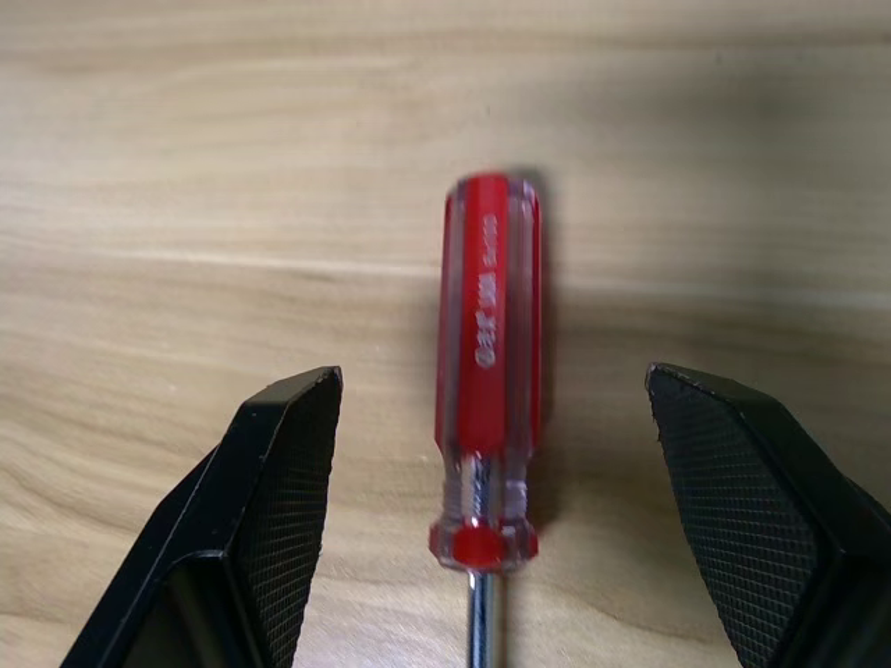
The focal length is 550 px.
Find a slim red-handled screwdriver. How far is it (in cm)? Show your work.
Pixel: (490, 299)
Opposite edges: (436, 419), (539, 422)
Apparent size = sqrt((539 - 436)^2 + (422 - 419)^2) = 103 px
Physical size: about 2.4 cm
Depth = focal length * physical size / apparent size = 550 * 2.4 / 103 = 12.8 cm
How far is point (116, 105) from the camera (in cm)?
20.3
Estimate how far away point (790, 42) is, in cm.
14.7
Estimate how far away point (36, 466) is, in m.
0.168
